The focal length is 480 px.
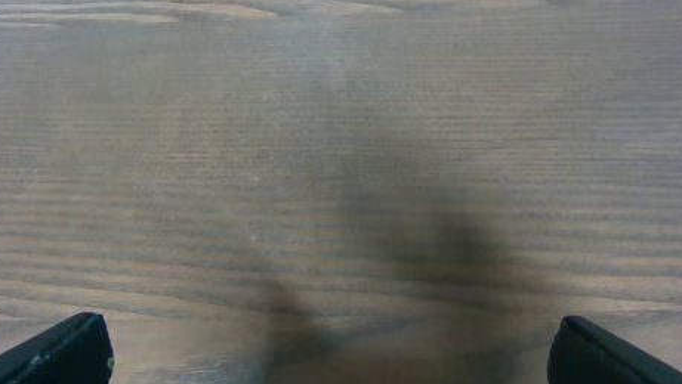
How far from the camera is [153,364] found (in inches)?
7.27

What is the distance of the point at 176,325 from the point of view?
0.19 meters

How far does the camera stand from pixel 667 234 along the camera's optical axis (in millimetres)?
205

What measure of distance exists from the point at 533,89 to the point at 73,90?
0.25 meters

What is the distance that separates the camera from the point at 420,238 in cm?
20.7

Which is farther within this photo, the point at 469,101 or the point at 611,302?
the point at 469,101

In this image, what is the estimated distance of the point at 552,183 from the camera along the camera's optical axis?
0.22 m

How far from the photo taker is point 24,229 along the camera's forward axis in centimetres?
21.5

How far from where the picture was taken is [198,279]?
0.660 ft

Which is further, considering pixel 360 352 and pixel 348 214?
pixel 348 214

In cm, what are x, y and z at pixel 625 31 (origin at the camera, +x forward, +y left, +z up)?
(26.6, -15.7, 8.9)

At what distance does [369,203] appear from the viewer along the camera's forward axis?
0.711ft

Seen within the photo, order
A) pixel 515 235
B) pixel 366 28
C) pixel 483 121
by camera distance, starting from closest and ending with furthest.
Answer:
pixel 515 235, pixel 483 121, pixel 366 28

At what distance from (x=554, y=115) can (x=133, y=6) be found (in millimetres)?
253

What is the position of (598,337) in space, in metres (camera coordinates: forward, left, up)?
(0.084, -0.044, -0.025)

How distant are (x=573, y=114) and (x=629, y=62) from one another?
5.1 centimetres

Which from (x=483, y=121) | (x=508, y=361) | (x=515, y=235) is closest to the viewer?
(x=508, y=361)

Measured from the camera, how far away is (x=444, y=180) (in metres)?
0.22

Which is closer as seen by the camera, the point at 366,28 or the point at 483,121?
the point at 483,121

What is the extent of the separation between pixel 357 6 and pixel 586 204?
16.7 cm

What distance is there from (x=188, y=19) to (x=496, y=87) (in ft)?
0.60

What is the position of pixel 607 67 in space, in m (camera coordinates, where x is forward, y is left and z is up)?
(0.253, -0.140, 0.066)

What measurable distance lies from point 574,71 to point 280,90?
0.15 meters
